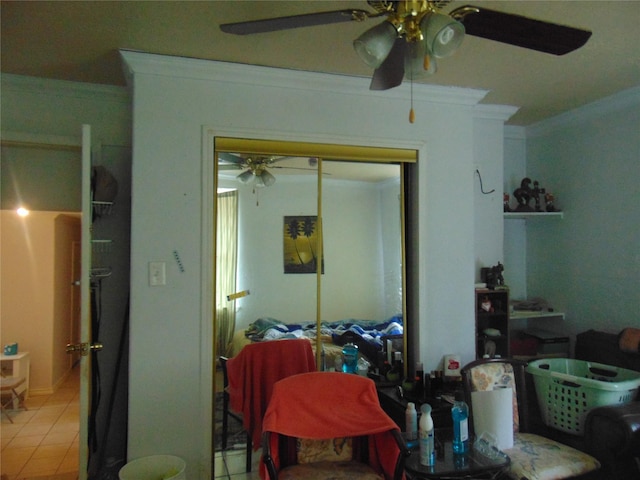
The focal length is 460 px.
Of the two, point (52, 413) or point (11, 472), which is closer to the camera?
point (11, 472)

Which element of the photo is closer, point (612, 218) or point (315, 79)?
point (315, 79)

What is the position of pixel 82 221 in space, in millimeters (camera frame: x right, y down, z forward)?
(-1197, -93, 2301)

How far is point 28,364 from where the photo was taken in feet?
16.0

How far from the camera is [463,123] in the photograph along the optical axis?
3.11m

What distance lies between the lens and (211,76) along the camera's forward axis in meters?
2.63

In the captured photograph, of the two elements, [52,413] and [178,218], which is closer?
[178,218]

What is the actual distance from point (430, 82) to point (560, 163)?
1.58 m

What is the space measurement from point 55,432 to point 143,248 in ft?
7.69

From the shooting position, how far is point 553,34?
1638 millimetres

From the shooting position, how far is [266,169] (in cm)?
287

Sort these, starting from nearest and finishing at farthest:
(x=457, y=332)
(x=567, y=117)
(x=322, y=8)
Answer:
(x=322, y=8)
(x=457, y=332)
(x=567, y=117)

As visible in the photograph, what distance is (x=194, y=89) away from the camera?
2.61 meters

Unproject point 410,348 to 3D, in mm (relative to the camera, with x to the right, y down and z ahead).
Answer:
(609, 730, 3072)

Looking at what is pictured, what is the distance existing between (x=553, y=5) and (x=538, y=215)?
6.85ft

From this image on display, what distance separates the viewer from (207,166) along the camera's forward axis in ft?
8.57

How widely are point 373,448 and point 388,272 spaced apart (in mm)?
1244

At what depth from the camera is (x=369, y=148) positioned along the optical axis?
2.93 m

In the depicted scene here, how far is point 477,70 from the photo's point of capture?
8.99ft

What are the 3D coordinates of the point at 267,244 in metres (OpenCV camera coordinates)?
(-0.34, 0.03, 2.94)

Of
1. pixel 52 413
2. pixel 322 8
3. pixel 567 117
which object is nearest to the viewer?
pixel 322 8

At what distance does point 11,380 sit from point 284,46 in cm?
416

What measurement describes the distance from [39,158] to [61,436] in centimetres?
227
